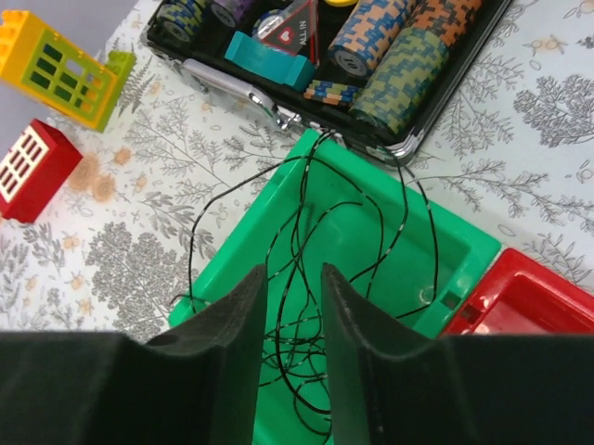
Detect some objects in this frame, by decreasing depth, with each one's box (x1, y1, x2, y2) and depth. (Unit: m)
1. green toy brick: [97, 51, 136, 132], 0.403 m
2. red toy brick: [0, 120, 82, 223], 0.377 m
3. poker chip: [156, 4, 200, 43], 0.336 m
4. poker chip: [252, 9, 282, 40], 0.327 m
5. teal plastic block: [225, 32, 316, 92], 0.307 m
6. green plastic bin: [169, 131, 501, 445], 0.265 m
7. poker chip: [303, 90, 351, 107], 0.262 m
8. poker chip: [309, 80, 361, 95], 0.259 m
9. black wire: [181, 131, 439, 443], 0.258 m
10. poker chip: [305, 88, 354, 104], 0.255 m
11. poker chip: [328, 0, 417, 79], 0.253 m
12. poker chip: [410, 0, 483, 47], 0.235 m
13. poker chip: [349, 28, 449, 134], 0.234 m
14. red plastic bin: [442, 248, 594, 336], 0.172 m

